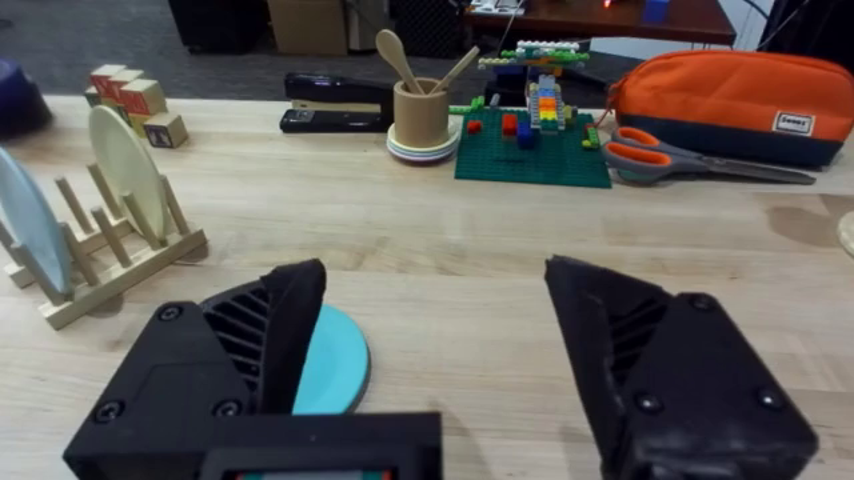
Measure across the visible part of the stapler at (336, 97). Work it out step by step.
Real span ~ 6.2 cm
Endpoints: (336, 76), (336, 131)
Apparent span = 131 - 76 = 55 px
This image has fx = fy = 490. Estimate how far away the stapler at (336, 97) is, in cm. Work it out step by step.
Depth = focal length * real span / apparent span = 490 * 6.2 / 55 = 55.2 cm
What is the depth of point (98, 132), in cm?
39.7
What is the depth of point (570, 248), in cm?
42.3
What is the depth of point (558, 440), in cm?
29.3
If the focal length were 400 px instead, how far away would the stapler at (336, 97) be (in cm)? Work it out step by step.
Depth = focal length * real span / apparent span = 400 * 6.2 / 55 = 45.1 cm
